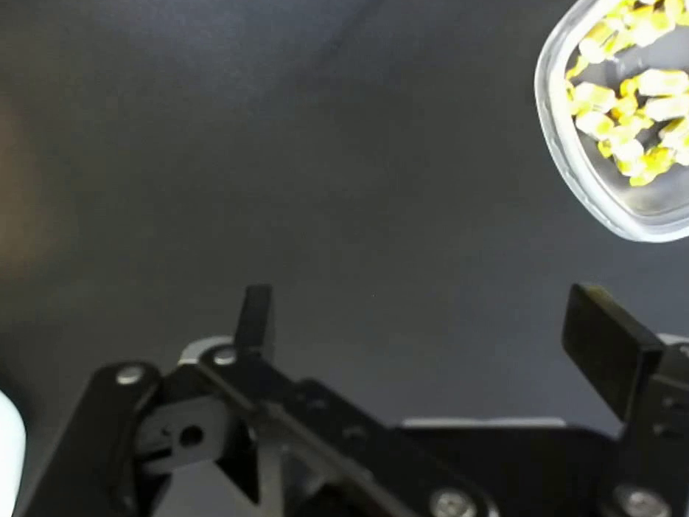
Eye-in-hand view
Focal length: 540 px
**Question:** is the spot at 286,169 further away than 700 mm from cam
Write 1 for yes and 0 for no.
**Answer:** 0

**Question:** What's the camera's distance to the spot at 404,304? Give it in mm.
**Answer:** 431 mm

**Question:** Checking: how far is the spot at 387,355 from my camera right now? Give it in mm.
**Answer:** 452 mm

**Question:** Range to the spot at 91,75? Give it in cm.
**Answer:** 34.7 cm

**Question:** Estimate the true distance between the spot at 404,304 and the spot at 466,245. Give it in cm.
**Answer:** 6.7 cm

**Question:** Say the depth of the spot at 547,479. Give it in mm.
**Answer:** 86 mm

